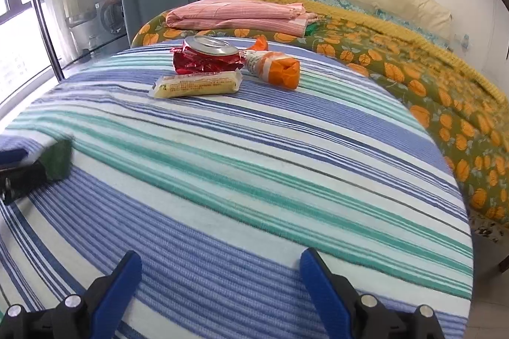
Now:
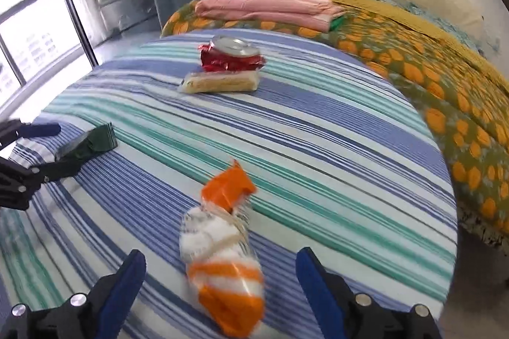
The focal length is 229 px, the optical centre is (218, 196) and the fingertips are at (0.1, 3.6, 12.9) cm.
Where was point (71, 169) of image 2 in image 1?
[25, 188]
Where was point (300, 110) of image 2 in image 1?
[290, 110]
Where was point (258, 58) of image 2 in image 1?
[238, 58]
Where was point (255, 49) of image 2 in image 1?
[234, 48]
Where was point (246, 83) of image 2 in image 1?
[227, 84]
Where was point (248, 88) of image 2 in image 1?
[229, 89]
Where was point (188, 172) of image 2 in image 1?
[165, 185]
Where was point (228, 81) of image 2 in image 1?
[206, 82]
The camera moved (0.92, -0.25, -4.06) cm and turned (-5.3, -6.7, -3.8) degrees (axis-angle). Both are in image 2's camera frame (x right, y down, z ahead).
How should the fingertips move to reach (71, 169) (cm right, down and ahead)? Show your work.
Match in image 1: (25, 188)
Lens distortion: significant, but it mostly cancels in the depth
Without the rotation = (25, 188) rotated by (5.3, 6.7, 3.8) degrees = (67, 157)
Disparity in y = 157 - 169 = -12 px
Pixels from centre = 157 - 196 = -39 px
Depth = (focal length × move down - pixels from centre × move ahead) / disparity = (229 × (-0.25) - (-39) × (-4.06)) / (-12) = (-57.25 - 158.34) / (-12) = -215.59 / (-12) = 18.0 cm
Right of the camera ≈ -13.7 cm
Down from the camera ≈ -2.4 cm
From the fingertips = (right, down, depth) - fingertips = (-13.7, -2.4, 18.0) - (0.1, 3.6, 12.9) = (-13.8, -6.0, 5.1) cm
Between the fingers? no
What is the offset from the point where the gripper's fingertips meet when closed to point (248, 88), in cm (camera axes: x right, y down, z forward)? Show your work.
Match in image 1: (229, 89)
Lens distortion: too large to triangulate
Depth ≈ 25.1 cm
Right of the camera ≈ 3.5 cm
Down from the camera ≈ -12.9 cm
From the fingertips = (right, down, depth) - fingertips = (3.5, -12.9, 25.1) - (0.1, 3.6, 12.9) = (3.4, -16.5, 12.2) cm
Between the fingers? no
